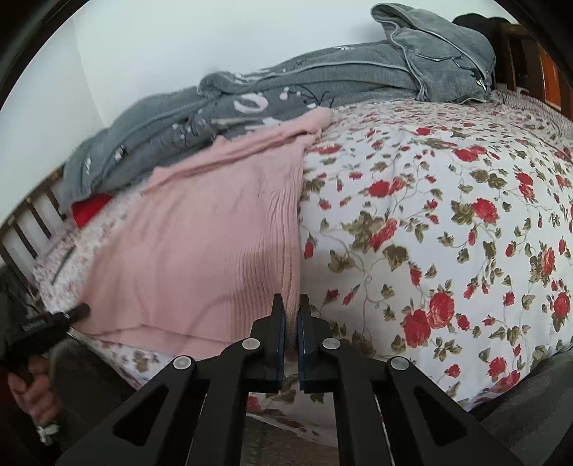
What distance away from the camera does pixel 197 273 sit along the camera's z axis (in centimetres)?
15.2

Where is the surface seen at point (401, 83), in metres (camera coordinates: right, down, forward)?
(0.288, -0.419, 0.408)

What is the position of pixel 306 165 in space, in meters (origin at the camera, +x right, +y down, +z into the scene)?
(0.015, -0.075, 0.203)

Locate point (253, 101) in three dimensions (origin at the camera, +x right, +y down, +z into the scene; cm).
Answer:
(-10.1, -38.7, 50.4)

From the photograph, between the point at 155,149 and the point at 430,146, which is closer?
the point at 430,146

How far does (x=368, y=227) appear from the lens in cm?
13.3

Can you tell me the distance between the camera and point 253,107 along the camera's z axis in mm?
509

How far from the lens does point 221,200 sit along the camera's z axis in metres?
0.212

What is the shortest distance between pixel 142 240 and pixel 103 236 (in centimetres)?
20.6

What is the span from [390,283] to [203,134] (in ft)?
2.197

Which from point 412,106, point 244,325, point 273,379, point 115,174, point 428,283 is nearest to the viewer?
point 273,379

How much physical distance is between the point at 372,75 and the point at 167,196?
54.3cm

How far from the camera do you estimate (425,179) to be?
5.27 inches

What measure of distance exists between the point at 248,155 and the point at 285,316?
0.259 metres

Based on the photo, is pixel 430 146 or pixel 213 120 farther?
pixel 213 120

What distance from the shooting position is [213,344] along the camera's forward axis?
5.05 inches

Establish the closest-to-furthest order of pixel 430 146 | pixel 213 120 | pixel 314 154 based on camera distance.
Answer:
pixel 430 146 < pixel 314 154 < pixel 213 120

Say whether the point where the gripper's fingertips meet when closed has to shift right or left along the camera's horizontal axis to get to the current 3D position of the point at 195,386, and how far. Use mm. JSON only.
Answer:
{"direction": "left", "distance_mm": 33}

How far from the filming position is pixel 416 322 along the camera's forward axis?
0.101 meters

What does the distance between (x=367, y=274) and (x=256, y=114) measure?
56.3 centimetres

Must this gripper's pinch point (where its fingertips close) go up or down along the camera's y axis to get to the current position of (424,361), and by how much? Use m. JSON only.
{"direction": "down", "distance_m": 0.026}

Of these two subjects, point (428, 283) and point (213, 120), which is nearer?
point (428, 283)

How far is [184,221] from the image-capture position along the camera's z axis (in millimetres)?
213

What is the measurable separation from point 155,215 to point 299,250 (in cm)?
23.3

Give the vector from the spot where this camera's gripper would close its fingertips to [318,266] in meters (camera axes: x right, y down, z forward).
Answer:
(0.016, -0.023, 0.004)

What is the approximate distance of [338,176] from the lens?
174 mm

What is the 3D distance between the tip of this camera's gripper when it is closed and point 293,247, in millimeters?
35
